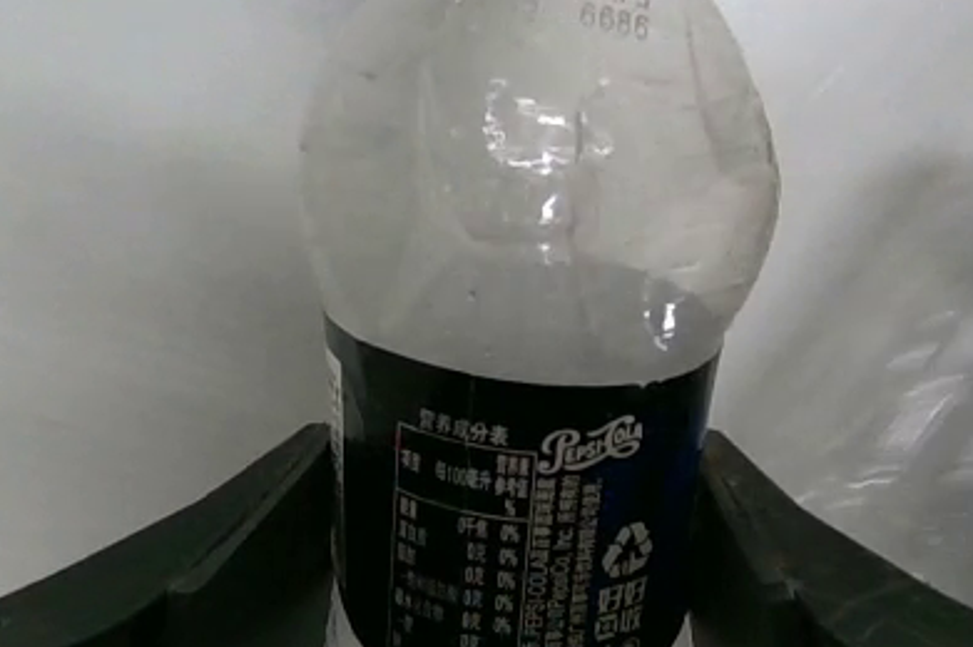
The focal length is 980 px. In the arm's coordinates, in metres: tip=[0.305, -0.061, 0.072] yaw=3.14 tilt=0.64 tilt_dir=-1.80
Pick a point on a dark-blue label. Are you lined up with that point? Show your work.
Dark-blue label: at (526, 543)
Where the gripper would land if it went straight down: (511, 450)
Gap right in the image: about -0.004 m
Gap up in the image: about 0.005 m (measured in the arm's xy plane; from this camera angle, the point appears below the landing spot)
Image right, in the arm's axes = (cos(yaw), sin(yaw)) = (cos(3.14), sin(3.14)) = (-1.000, 0.002)
Image up, in the arm's axes = (-sin(yaw), cos(yaw)) = (-0.002, -1.000)
Move = gap right * image right + gap up * image up = -0.004 * (-1.000, 0.002) + 0.005 * (-0.002, -1.000) = (0.004, -0.005) m
Target = tip + move = (0.305, -0.061) + (0.004, -0.005) = (0.309, -0.066) m
Length of the move = sqrt(0.004^2 + (-0.005)^2) = 0.006 m
Lined up (within 0.02 m)? 0.006 < 0.02, so yes
